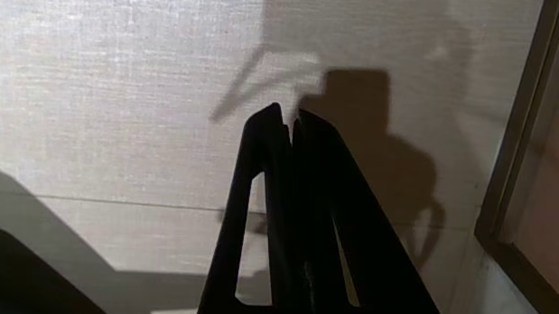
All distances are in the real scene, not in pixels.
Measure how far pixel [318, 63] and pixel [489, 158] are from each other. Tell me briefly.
The distance from pixel [318, 63] to pixel [489, 158] is 164 mm.
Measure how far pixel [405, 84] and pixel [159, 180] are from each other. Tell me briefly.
The distance from pixel [405, 84] to pixel [159, 180] is 211 mm.
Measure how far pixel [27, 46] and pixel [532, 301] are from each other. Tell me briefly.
The distance from pixel [27, 46] to pixel [532, 301] is 410 mm.
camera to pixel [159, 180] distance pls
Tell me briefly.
The camera depth at pixel [159, 180] is 476 mm.
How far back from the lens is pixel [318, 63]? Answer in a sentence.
From where the picture was taken, pixel [318, 63] is about 449 mm away.
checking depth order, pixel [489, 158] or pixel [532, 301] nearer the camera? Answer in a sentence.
Comparing pixel [489, 158] with pixel [532, 301], the nearer to the camera is pixel [532, 301].
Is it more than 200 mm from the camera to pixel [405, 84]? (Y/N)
Y
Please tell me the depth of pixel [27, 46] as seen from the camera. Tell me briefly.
Pixel [27, 46] has a depth from the camera of 429 mm.
